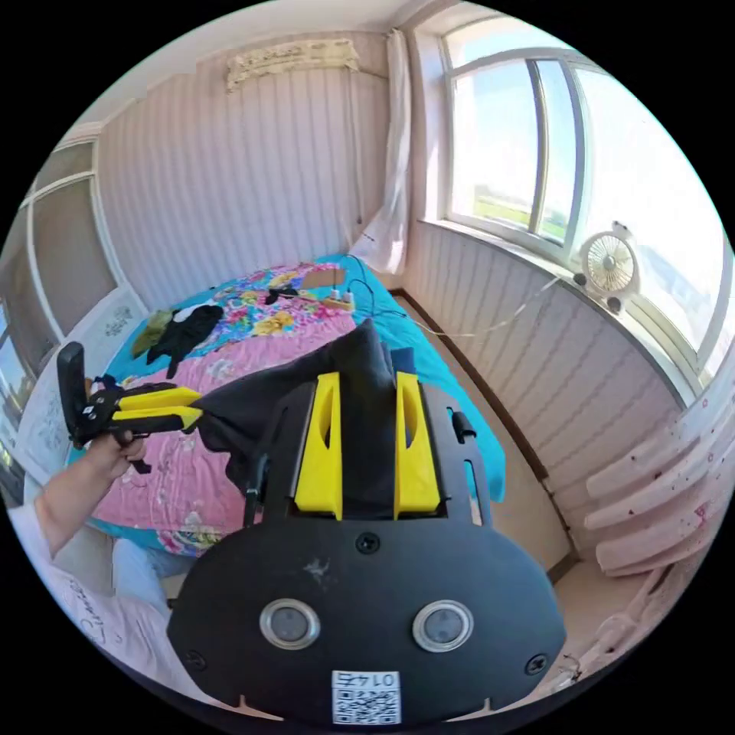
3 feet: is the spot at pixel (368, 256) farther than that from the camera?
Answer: yes
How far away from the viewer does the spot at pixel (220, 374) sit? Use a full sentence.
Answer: The spot at pixel (220, 374) is at a depth of 2.5 feet.
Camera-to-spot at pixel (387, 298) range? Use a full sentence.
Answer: From the viewpoint of this photo, the spot at pixel (387, 298) is 3.5 feet away.
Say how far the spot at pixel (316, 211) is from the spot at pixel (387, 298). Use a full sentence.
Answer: Between the spot at pixel (316, 211) and the spot at pixel (387, 298), the distance is 3.7 feet.
